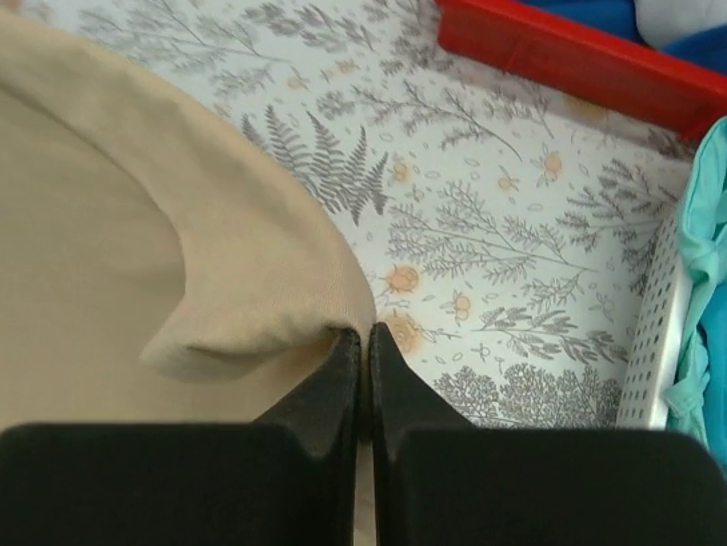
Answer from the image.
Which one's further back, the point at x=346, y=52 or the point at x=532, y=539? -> The point at x=346, y=52
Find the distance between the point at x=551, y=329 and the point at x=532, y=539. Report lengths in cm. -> 35.9 cm
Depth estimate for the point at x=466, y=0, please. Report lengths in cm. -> 33.1 cm
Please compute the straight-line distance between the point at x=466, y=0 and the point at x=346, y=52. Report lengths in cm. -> 11.0 cm
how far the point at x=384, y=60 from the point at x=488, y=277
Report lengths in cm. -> 18.7 cm
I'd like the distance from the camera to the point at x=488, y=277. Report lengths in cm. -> 37.3 cm
